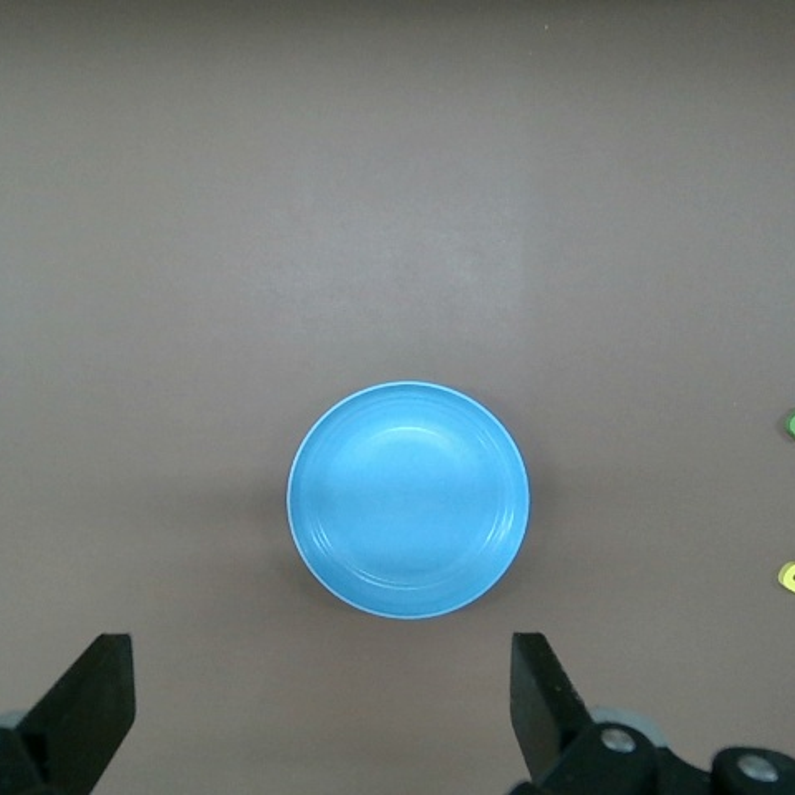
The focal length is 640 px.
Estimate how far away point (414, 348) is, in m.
0.54
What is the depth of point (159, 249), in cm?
53.7
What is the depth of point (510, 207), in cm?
52.5
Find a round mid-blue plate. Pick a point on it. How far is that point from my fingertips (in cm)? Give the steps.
Where the fingertips would meet: at (324, 647), depth ≈ 16.4 cm
Round mid-blue plate: at (409, 484), depth ≈ 53.9 cm
Ahead = object depth - fingertip depth = 53.9 - 16.4 = 37.5 cm
Right of the fingertips ≈ 4.8 cm
Down from the fingertips ≈ 0.5 cm
Total distance = sqrt(ahead^2 + right^2 + down^2) = sqrt(37.5^2 + 4.8^2 + 0.5^2) = 37.8 cm
